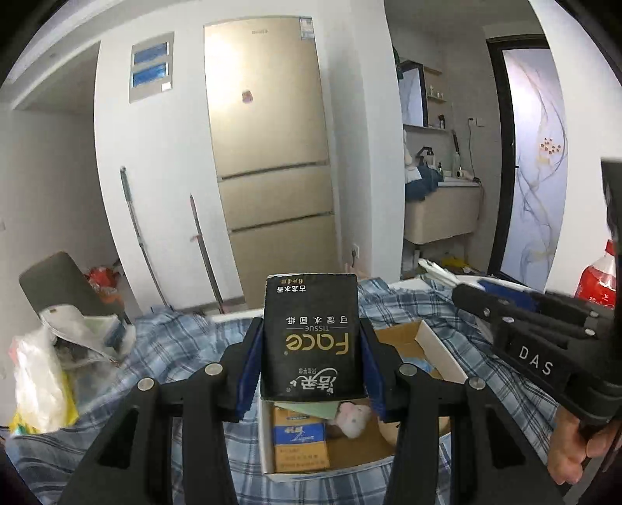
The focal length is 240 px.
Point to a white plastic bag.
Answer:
[39, 369]

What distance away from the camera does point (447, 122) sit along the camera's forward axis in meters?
1.622

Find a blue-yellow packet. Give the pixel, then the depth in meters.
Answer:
(299, 443), 0.195 meters

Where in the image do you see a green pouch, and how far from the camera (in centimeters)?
(311, 408), 23.2 centimeters

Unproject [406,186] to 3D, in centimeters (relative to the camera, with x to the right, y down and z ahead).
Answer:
(58.4, -46.3, 133.1)

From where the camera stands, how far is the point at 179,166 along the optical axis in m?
1.265

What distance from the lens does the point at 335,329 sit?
11.0cm

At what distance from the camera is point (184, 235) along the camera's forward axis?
1450 millimetres

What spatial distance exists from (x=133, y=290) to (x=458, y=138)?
9.997 feet

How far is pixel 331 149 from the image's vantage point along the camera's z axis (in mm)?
1531

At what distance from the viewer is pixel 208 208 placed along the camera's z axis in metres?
1.428

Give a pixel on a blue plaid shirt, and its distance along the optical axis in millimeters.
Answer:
(175, 350), 329 millimeters

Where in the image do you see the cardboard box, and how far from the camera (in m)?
(439, 346), 0.281 m

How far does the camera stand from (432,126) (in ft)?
5.287

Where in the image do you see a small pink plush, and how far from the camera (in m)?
(351,418), 0.217 m

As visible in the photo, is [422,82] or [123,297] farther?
[123,297]

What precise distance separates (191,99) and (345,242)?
150.1cm

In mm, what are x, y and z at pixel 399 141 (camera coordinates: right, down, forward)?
(502, -687, 1175)

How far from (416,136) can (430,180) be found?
2.129 ft

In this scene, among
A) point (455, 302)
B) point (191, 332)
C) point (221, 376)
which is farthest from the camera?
point (191, 332)

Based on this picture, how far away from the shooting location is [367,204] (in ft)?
4.394

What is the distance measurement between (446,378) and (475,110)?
2.203 m

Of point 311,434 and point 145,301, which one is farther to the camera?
point 145,301
